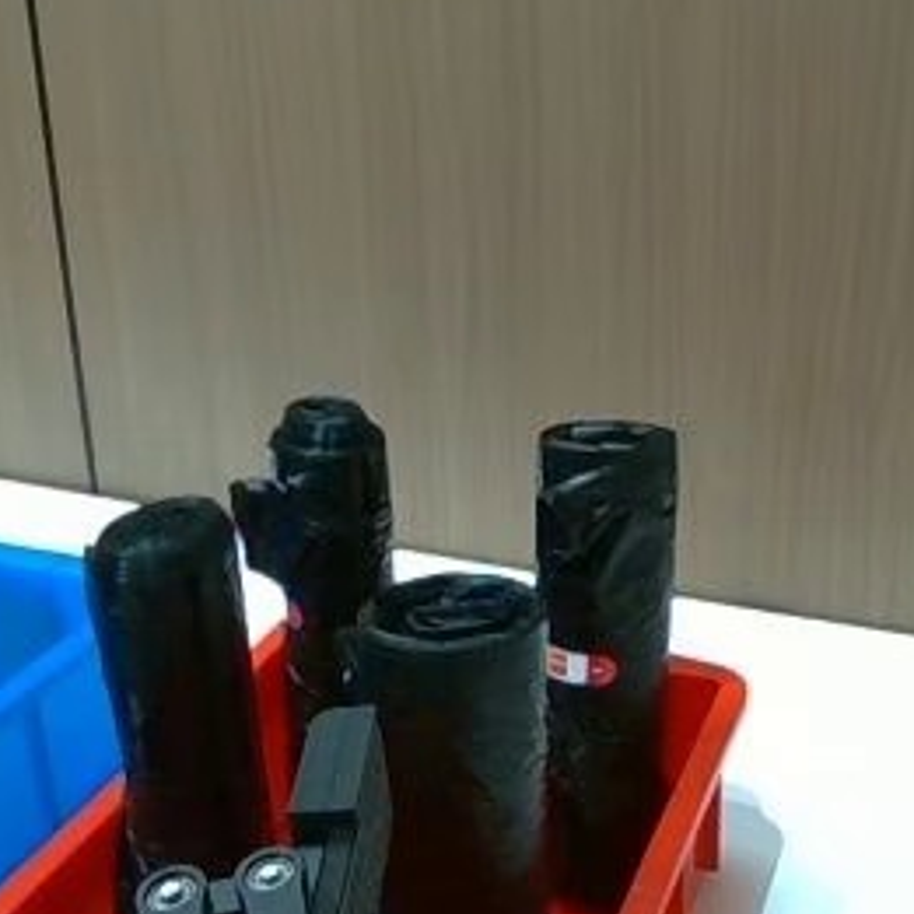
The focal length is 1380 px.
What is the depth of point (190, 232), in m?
0.685
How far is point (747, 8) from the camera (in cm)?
57.2
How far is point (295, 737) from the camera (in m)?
0.484
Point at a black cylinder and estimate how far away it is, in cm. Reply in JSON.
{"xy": [607, 471], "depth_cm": 42.6}
